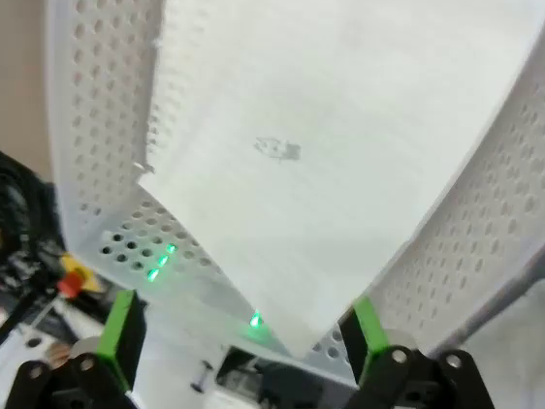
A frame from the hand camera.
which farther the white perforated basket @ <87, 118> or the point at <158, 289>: The point at <158, 289>.
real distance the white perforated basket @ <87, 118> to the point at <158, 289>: 4.2 inches.
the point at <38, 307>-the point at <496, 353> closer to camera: The point at <38, 307>.
